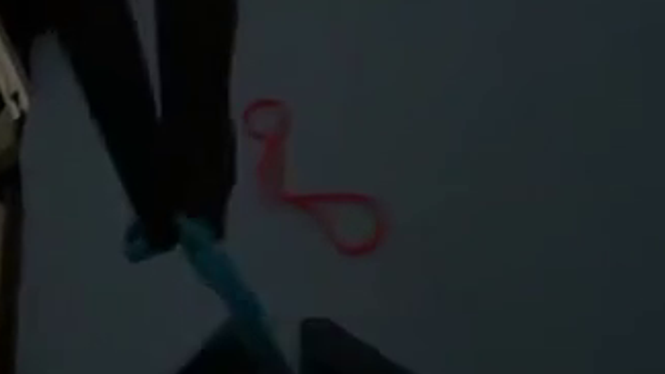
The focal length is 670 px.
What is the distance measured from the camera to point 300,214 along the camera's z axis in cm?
37.5

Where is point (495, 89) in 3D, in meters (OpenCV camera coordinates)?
(0.086, -0.052, 0.386)

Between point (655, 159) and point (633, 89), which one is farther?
point (633, 89)

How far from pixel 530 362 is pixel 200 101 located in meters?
0.23

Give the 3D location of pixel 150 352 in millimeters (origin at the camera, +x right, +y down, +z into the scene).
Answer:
(-99, 90, 349)

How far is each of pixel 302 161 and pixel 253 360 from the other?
30.6 cm

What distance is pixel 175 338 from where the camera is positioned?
350mm

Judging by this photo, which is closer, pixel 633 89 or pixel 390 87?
pixel 633 89

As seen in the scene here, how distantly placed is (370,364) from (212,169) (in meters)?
0.04

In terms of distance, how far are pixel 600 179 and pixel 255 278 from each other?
174mm

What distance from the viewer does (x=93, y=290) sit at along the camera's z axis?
0.39 metres

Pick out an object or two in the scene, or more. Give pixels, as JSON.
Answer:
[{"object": "teal rubber band", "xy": [226, 282]}]

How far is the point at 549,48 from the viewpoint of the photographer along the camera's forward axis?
392mm

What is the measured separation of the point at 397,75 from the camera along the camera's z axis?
1.359 feet

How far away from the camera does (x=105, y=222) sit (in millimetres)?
418

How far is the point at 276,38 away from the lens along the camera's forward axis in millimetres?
471

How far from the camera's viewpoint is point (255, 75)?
1.494 ft

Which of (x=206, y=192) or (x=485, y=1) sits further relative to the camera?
(x=485, y=1)
